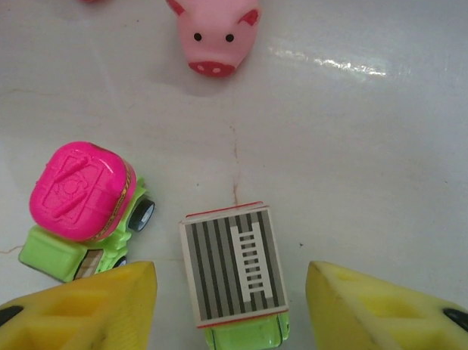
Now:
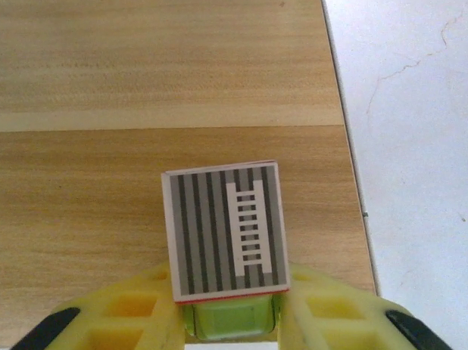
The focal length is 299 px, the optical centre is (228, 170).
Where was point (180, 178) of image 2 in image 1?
moved
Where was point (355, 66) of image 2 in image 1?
out of view
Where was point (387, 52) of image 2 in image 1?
out of view
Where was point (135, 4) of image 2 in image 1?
out of view
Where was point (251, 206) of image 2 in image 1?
moved
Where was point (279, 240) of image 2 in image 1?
moved
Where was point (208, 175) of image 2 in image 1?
moved
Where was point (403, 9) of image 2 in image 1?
out of view
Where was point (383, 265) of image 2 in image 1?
out of view
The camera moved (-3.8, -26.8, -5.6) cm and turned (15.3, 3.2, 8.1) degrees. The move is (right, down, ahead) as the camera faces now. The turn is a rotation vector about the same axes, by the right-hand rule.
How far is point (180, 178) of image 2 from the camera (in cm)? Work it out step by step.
Same point in image 1: it moved, so can't triangulate
Estimated depth ≈ 6.5 cm
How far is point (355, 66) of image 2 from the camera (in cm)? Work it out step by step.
Same point in image 1: out of view, so can't triangulate
Estimated depth ≈ 33.4 cm
